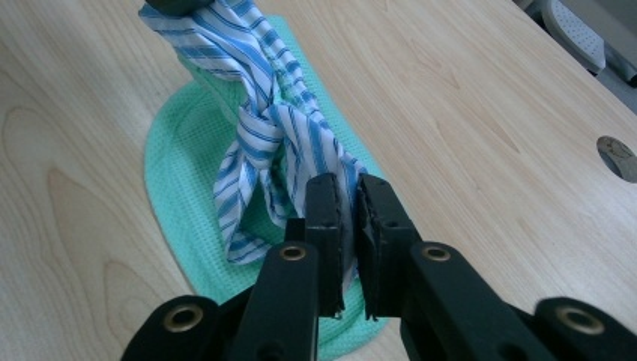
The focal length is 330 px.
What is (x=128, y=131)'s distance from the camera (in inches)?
7.12

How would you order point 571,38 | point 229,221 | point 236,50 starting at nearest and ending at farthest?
point 236,50
point 229,221
point 571,38

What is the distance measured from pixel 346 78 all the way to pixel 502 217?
149 mm

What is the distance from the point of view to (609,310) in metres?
0.22

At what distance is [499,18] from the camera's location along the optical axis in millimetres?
352

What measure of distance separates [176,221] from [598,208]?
1.017ft

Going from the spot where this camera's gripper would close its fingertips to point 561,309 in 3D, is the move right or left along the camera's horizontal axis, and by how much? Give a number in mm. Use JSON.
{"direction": "right", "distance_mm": 34}

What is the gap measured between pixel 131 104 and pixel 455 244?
0.21 m

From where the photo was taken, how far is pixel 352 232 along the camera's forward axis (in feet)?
0.30

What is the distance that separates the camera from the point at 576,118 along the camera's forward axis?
0.31 metres

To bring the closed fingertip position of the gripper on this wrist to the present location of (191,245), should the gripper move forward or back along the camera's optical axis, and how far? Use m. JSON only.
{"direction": "forward", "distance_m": 0.049}

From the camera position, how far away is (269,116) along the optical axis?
10.5 cm

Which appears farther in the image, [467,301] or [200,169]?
[200,169]

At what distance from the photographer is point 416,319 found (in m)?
0.07

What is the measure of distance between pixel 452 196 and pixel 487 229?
0.102 feet

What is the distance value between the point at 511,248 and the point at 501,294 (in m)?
0.03

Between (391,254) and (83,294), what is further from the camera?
(83,294)

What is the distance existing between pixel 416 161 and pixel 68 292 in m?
0.21

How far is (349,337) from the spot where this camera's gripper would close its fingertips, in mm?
83

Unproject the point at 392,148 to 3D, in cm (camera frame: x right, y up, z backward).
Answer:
(5.2, 2.2, -22.7)

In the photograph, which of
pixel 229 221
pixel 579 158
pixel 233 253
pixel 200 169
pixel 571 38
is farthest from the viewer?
pixel 571 38

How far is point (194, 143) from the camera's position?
0.19 meters

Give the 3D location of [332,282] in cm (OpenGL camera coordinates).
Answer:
(0.3, -2.3, -7.4)

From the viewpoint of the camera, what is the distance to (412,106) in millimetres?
252

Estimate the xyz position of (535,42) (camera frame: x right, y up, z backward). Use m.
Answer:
(0.234, 0.148, -0.349)

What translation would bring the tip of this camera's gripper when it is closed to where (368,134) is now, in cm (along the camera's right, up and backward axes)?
(2.6, 3.8, -11.5)
